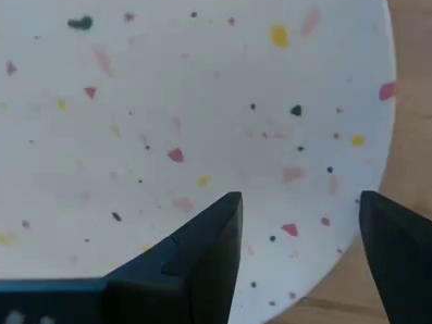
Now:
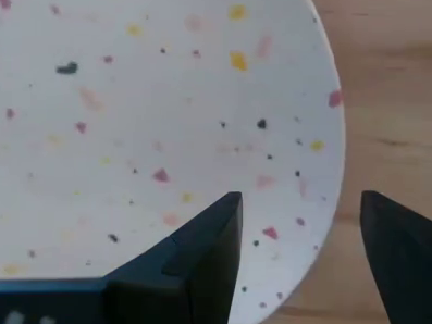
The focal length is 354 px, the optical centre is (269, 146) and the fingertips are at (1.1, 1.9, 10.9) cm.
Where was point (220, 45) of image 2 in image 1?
[260, 15]
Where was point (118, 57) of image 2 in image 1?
[140, 15]
